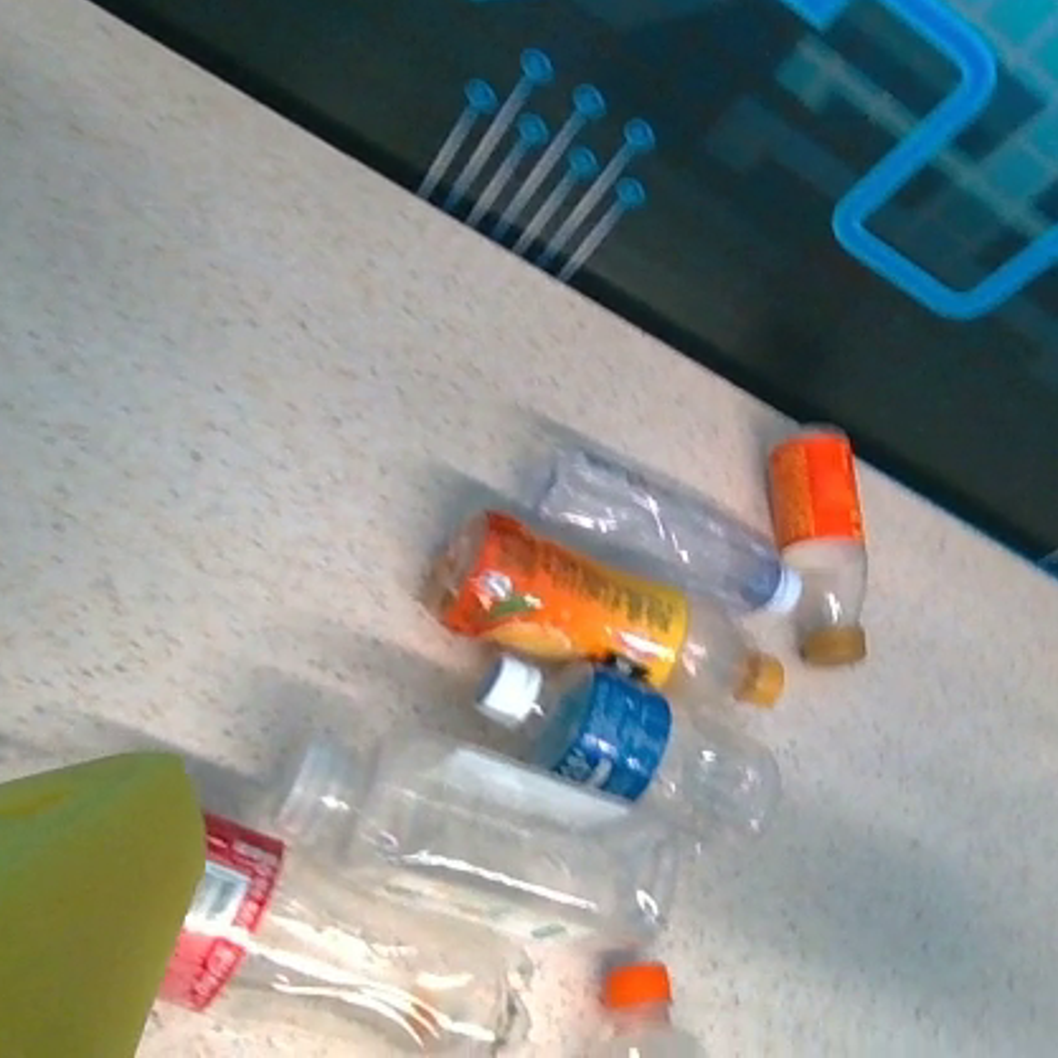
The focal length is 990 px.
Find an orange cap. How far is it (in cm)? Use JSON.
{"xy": [630, 983], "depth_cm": 45.1}
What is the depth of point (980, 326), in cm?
68.7
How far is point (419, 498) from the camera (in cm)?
54.3
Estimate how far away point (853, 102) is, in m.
0.57
